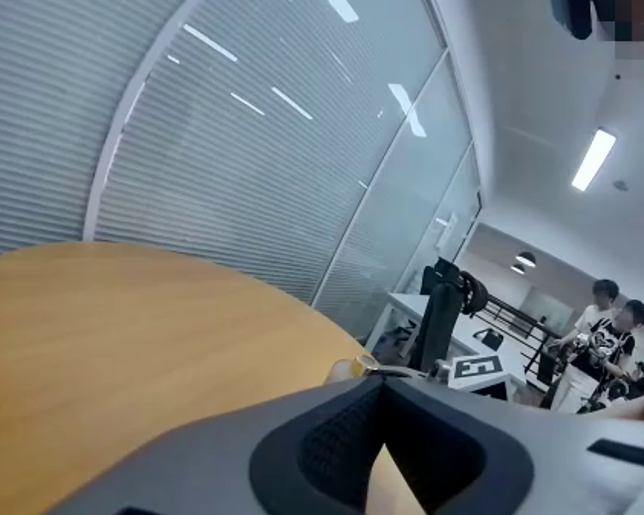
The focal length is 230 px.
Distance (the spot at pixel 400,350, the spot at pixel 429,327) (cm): 183.9
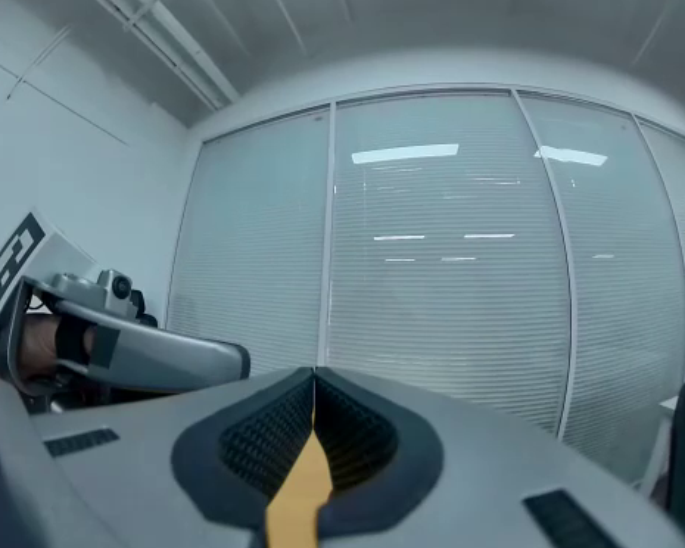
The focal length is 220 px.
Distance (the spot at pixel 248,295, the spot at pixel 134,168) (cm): 127.7
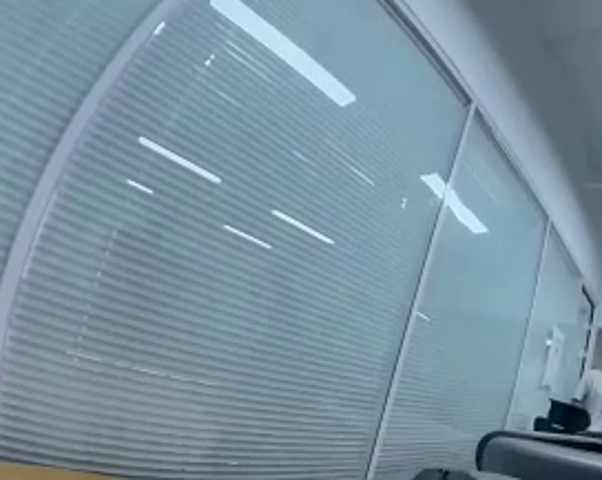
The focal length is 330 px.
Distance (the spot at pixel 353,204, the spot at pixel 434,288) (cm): 48.7
